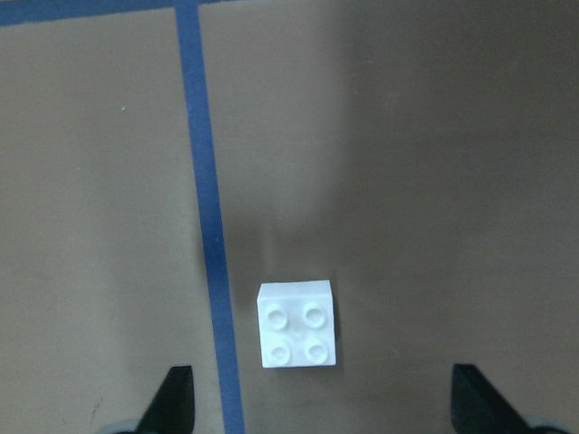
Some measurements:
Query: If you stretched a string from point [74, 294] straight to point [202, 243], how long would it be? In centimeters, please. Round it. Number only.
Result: 7
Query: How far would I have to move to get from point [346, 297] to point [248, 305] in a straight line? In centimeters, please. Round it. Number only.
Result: 5
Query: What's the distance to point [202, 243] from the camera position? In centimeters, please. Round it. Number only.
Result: 19
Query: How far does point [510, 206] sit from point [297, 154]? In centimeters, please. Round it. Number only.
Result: 10
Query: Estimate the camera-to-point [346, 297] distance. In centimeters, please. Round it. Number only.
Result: 19
